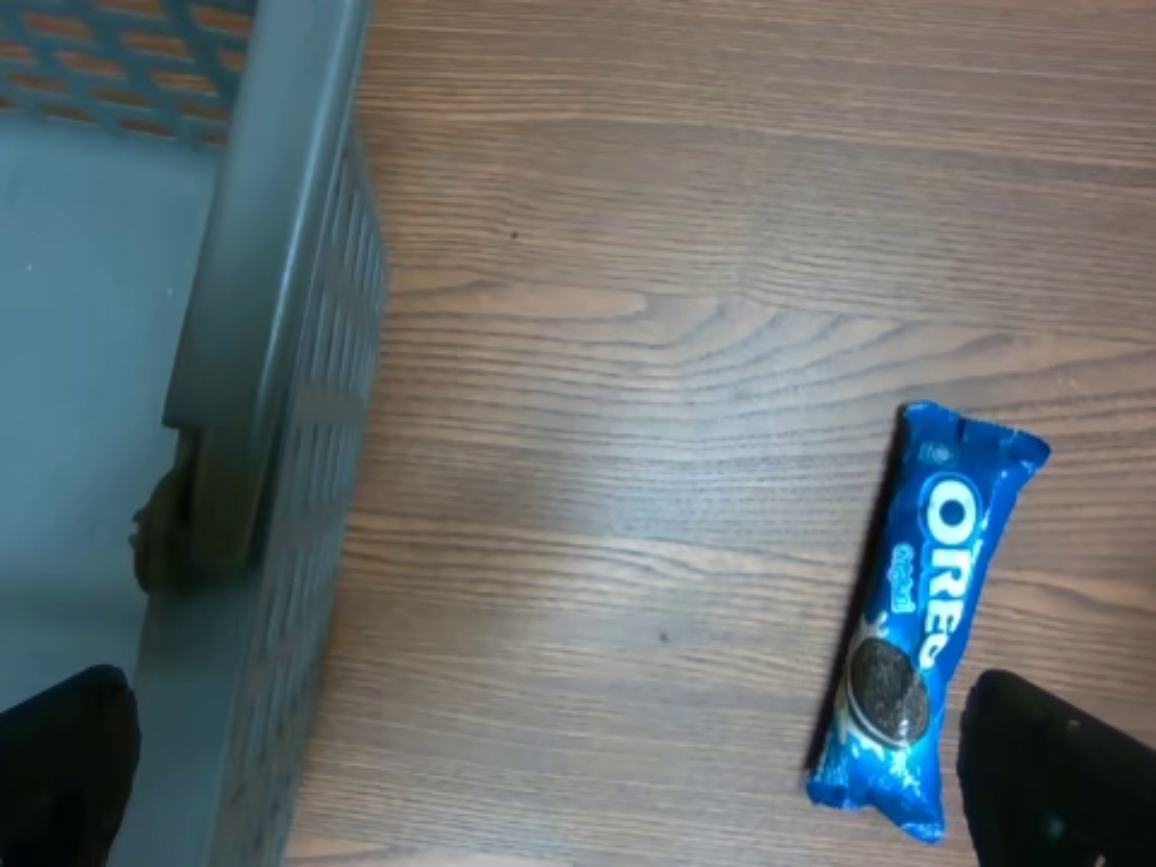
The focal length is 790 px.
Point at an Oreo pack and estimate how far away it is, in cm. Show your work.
Position in the image: (971, 461)
Opposite edges: (871, 805), (978, 423)
Apparent span = √((978 - 871)² + (805 - 423)²) = 397 px
Physical span ≈ 18.7 cm
Depth = focal length · physical span / apparent span = 790 · 18.7 / 397 = 37.2 cm
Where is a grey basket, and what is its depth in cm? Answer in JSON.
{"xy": [18, 143], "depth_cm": 38.0}
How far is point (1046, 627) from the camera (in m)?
0.395
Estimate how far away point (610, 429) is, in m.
0.391
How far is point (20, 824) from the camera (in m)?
0.076
